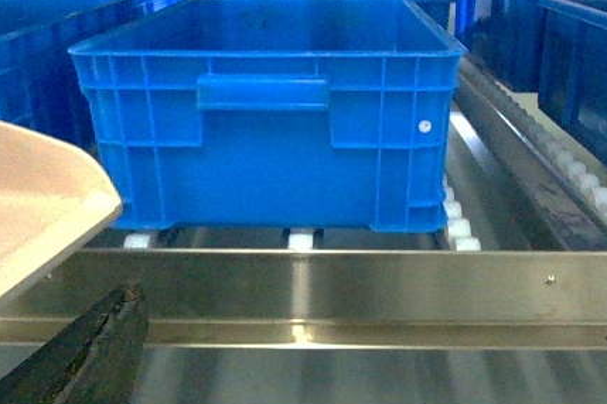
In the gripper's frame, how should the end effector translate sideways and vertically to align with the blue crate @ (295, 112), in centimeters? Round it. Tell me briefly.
Go 4 centimetres left and 11 centimetres down.
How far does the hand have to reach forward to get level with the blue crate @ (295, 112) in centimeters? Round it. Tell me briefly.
Close to 35 centimetres.
